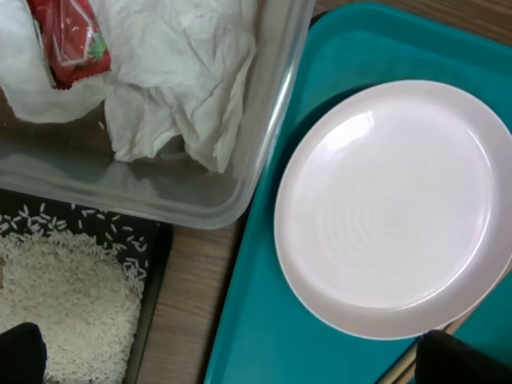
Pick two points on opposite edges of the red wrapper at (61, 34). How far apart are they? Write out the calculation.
Physical span ~ 3.3 cm
Endpoints: (40, 41), (96, 23)
Span in pixels = sqrt((96 - 40)**2 + (41 - 23)**2) = 59 px
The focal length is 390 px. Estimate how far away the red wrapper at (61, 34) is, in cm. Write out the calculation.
Depth = focal length * physical span / span in pixels = 390 * 3.3 / 59 = 21.8 cm
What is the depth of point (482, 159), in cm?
28.8
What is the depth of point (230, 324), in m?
0.295
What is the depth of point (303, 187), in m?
0.279
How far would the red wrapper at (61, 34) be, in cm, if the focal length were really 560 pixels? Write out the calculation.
Depth = focal length * physical span / span in pixels = 560 * 3.3 / 59 = 31.3 cm
